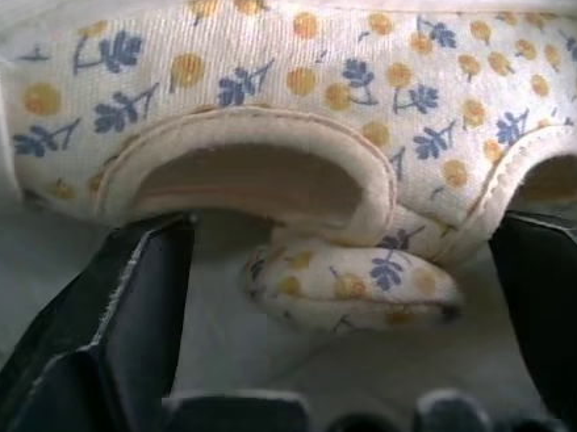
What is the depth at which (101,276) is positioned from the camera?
0.071 m

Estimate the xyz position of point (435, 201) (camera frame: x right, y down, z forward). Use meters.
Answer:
(0.024, -0.002, 0.083)

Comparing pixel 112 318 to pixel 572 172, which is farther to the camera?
pixel 572 172

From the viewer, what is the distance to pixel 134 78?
0.246 feet

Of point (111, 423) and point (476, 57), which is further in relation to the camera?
point (476, 57)

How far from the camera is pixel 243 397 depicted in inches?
2.23

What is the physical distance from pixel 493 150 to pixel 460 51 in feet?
0.060

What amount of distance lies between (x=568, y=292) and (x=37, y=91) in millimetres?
82

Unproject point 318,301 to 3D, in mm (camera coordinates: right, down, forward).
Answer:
(5, 14, 84)

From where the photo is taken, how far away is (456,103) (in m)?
0.084

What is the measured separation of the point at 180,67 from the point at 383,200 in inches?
1.44

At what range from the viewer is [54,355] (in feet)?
0.197

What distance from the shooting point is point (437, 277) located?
8.5 cm

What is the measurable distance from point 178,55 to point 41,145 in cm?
2.4

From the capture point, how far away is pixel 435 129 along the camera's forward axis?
0.271 ft

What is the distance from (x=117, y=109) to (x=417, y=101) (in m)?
0.046

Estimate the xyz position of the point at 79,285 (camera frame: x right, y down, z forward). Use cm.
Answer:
(-2.8, 0.9, 7.0)

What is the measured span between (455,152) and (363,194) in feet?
0.054

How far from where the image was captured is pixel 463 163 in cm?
8.3

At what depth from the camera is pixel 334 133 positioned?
0.259 ft
